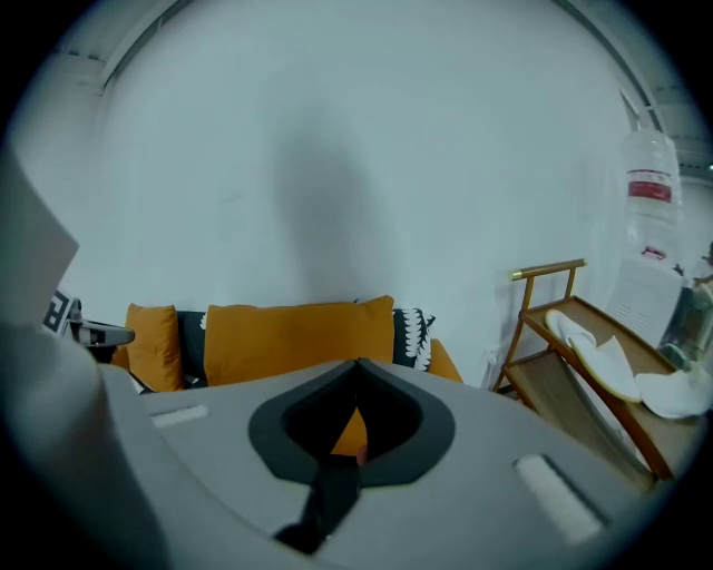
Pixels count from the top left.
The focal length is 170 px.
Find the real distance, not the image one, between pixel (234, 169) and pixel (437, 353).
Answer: about 76.4 cm
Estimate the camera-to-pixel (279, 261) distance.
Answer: about 43.7 cm
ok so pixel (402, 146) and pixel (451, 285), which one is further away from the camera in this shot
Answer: pixel (451, 285)
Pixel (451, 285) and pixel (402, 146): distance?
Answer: about 38.2 cm
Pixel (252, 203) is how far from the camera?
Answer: about 38.6 cm
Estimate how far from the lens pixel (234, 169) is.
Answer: about 35.4 cm
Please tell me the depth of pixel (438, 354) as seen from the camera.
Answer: about 42.1 cm
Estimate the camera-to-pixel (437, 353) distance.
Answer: about 42.8 cm
